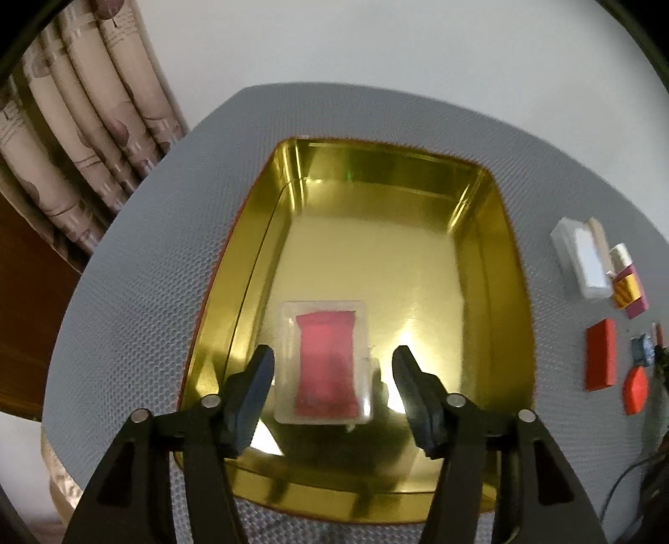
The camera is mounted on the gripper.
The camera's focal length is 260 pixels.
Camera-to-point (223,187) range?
~24.1 centimetres
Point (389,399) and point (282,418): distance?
~6.7 centimetres
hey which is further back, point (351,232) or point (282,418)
point (351,232)
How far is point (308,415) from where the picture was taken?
~13.1 centimetres
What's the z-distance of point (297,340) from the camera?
~15.0 centimetres
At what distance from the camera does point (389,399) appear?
~15.0 centimetres
